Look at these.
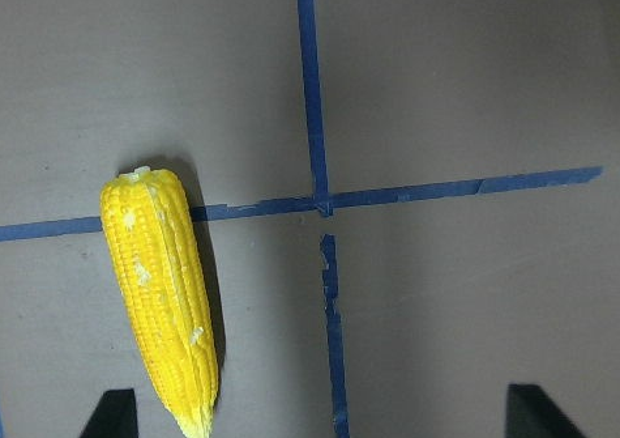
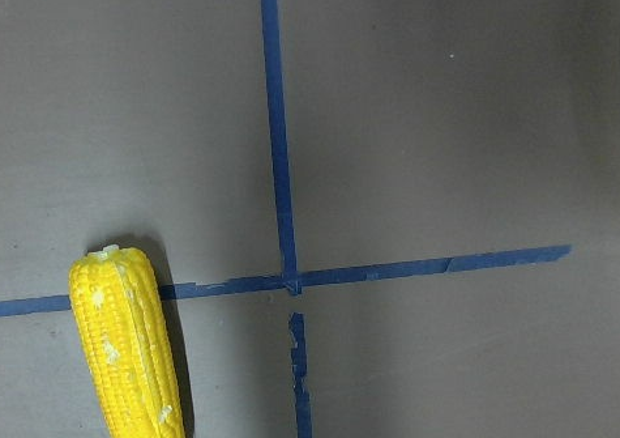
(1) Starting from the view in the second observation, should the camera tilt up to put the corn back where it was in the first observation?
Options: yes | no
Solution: no
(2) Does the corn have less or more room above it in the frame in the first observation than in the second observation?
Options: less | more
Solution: less
